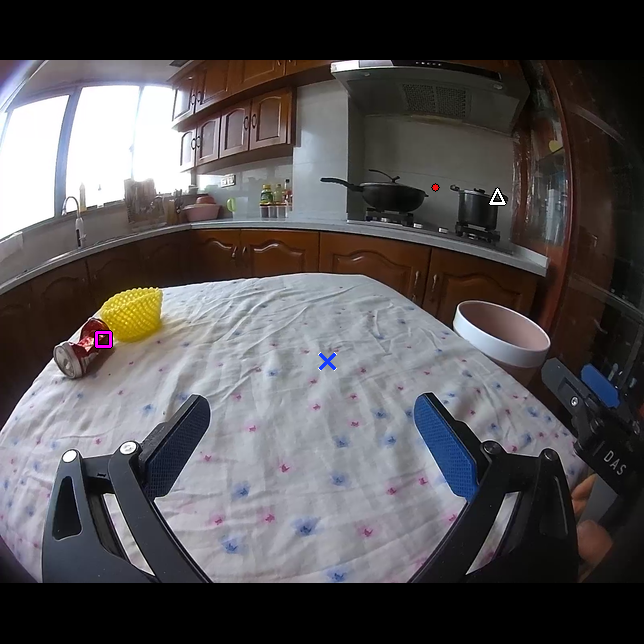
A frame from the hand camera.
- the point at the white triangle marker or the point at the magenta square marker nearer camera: point at the magenta square marker
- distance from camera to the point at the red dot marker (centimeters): 110.1
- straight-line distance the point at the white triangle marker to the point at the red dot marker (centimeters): 37.4
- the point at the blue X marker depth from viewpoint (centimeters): 28.8
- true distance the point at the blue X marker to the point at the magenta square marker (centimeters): 30.8
